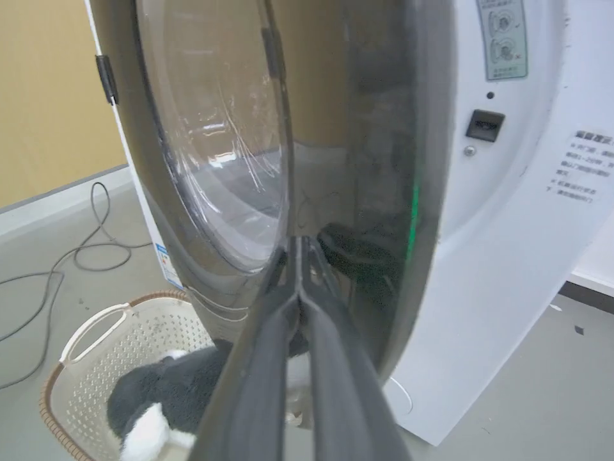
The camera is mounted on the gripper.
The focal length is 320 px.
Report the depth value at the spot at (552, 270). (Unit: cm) approx. 26.1 cm
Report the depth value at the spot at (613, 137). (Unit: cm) approx. 20.0 cm
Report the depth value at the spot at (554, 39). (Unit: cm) approx. 19.7 cm
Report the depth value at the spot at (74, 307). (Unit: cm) approx. 67.8 cm
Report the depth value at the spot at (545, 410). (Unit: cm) approx. 55.0 cm
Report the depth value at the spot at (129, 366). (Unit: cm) approx. 50.4 cm
